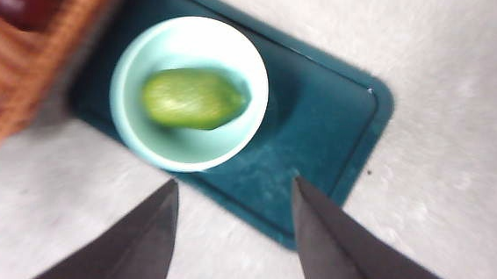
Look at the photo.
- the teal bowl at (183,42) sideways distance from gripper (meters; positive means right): -0.04
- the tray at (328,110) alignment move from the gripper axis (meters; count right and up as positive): [0.08, -0.06]
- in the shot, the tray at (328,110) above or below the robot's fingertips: above
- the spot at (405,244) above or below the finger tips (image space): below
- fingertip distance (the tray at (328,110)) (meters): 0.23
